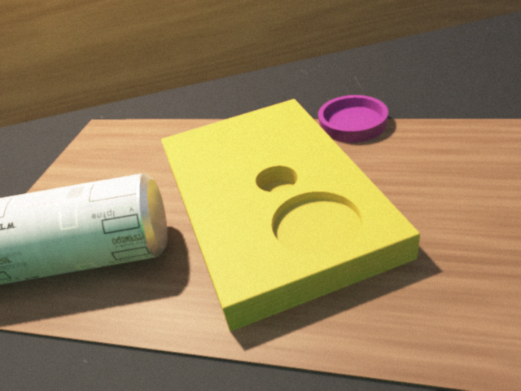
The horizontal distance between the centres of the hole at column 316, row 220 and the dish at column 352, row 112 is 5.5 inches.
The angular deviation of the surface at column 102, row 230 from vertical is 32°.
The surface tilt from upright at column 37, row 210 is 72°.
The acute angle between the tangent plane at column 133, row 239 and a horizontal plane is 78°.
